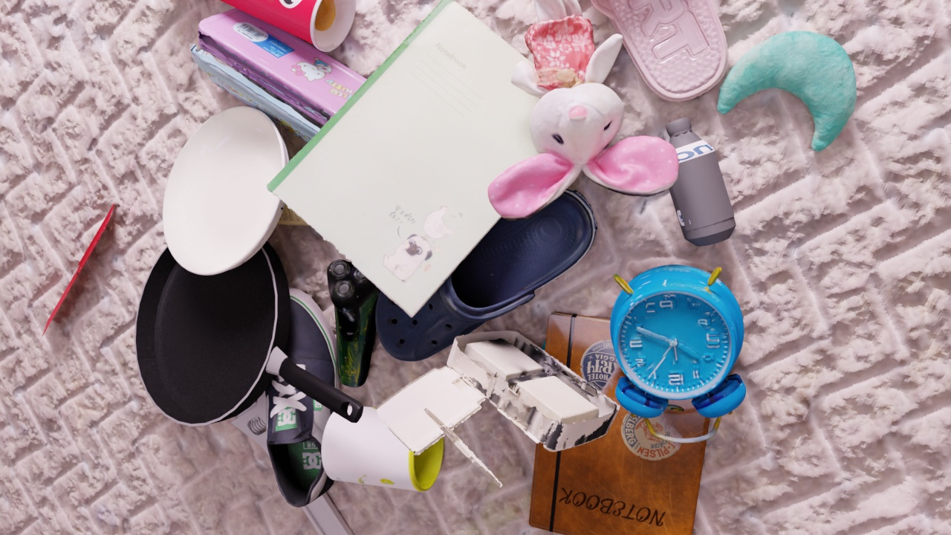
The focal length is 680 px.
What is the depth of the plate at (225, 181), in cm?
72.0
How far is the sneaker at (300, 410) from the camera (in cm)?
73.7
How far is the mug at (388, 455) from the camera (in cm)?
72.4
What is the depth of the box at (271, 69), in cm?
68.8
